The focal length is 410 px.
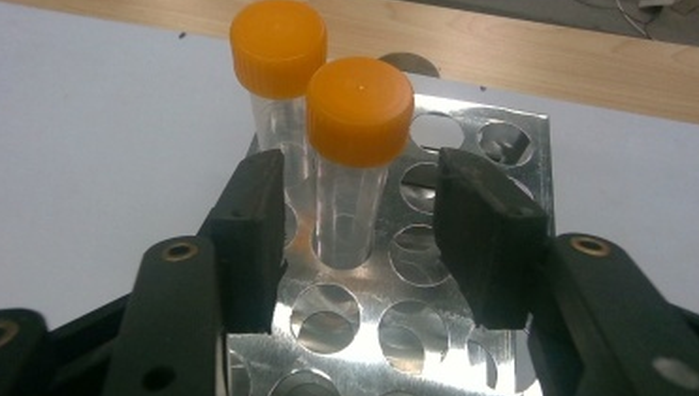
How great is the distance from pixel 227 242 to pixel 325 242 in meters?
0.042

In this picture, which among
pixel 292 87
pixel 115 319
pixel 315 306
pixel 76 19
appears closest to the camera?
pixel 115 319

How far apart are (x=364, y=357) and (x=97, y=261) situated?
15.2cm

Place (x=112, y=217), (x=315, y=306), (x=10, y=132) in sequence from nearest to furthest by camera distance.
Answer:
(x=315, y=306), (x=112, y=217), (x=10, y=132)

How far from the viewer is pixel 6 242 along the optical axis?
0.194m

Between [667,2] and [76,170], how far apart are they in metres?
1.854

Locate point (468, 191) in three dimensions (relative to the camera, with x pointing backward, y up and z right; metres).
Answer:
(-0.084, 0.001, 0.024)

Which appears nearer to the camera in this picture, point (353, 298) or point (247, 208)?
point (247, 208)

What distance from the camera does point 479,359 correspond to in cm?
10.8

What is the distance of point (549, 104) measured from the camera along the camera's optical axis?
254 millimetres

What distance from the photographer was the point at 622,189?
22.5 cm

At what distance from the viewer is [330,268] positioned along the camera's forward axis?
118mm

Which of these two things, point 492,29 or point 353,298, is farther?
point 492,29

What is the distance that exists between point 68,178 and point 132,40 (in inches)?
4.33

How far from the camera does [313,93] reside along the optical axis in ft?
0.255

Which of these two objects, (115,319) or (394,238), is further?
(394,238)

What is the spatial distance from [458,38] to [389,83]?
0.260 meters

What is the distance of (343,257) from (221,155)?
0.447 feet

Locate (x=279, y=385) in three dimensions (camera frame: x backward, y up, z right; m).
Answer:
(-0.103, -0.047, -0.017)

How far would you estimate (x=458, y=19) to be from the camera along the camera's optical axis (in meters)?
0.319

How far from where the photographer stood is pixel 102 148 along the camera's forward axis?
22.4 centimetres

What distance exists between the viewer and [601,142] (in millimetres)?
241

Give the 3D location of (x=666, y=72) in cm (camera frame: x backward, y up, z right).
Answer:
(-29.8, 9.0, 22.6)
